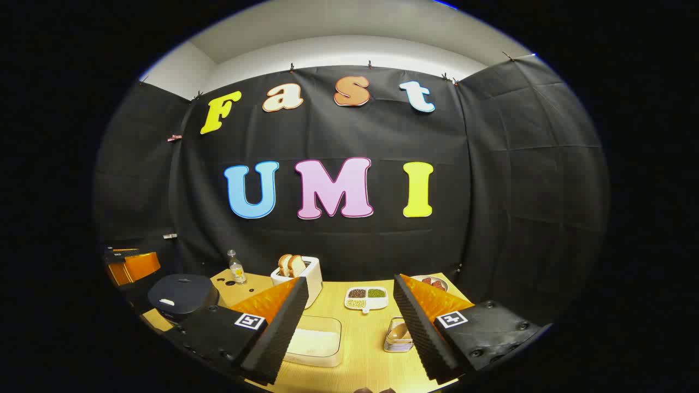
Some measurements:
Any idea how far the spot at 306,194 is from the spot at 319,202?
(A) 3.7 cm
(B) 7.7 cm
(B)
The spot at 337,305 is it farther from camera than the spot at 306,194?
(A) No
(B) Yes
(A)
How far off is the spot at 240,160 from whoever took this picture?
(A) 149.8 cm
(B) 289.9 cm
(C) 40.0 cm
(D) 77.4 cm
(D)
